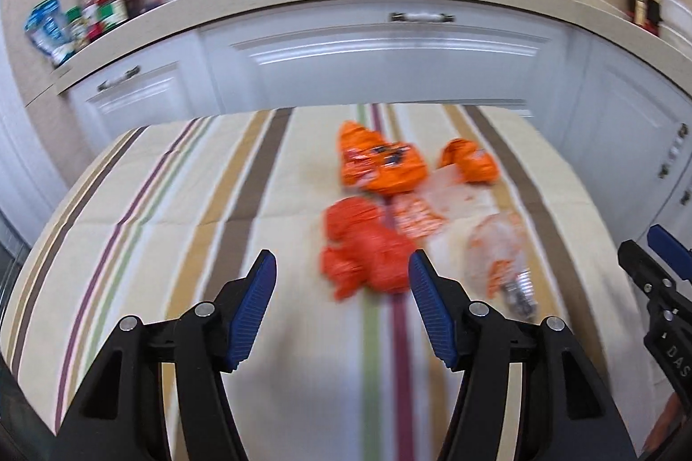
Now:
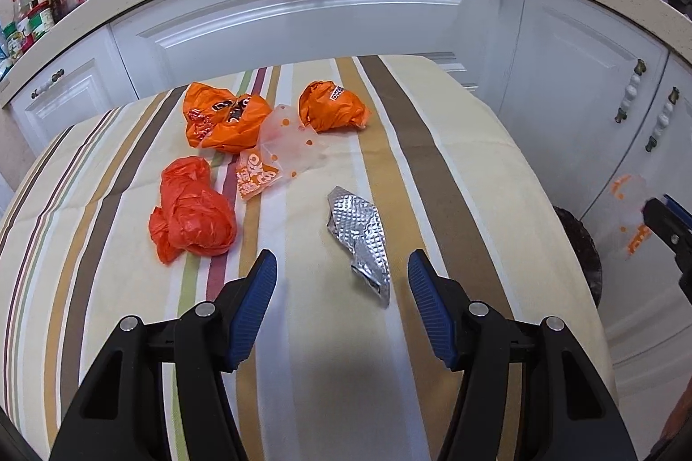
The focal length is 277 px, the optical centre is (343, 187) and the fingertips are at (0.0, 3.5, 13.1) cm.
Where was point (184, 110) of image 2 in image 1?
[340, 148]
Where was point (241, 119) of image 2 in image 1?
[400, 166]
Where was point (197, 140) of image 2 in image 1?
[353, 180]
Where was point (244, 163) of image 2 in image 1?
[403, 208]
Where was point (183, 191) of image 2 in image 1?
[386, 238]
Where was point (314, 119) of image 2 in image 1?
[460, 173]
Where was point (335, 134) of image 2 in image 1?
[471, 186]
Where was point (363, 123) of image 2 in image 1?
[495, 180]
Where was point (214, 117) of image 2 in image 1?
[373, 161]
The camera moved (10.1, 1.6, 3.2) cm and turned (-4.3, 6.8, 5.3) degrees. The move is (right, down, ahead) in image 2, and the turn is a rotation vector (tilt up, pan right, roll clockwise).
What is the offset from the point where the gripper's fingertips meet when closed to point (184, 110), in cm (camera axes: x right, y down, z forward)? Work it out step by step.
Match in image 1: (340, 148)
Lens distortion: too large to triangulate
Depth ≈ 20.3 cm
Right of the camera ≈ -13.7 cm
Down from the camera ≈ -6.6 cm
From the fingertips = (right, down, depth) - fingertips = (-13.7, -6.6, 20.3) - (0.0, 3.5, 13.1) = (-13.7, -10.1, 7.2) cm
Between the fingers? no
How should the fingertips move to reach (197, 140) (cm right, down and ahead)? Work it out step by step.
Match in image 1: (353, 180)
Lens distortion: too large to triangulate
Depth ≈ 20.7 cm
Right of the camera ≈ -12.3 cm
Down from the camera ≈ -3.9 cm
From the fingertips = (right, down, depth) - fingertips = (-12.3, -3.9, 20.7) - (0.0, 3.5, 13.1) = (-12.3, -7.4, 7.6) cm
Between the fingers? no
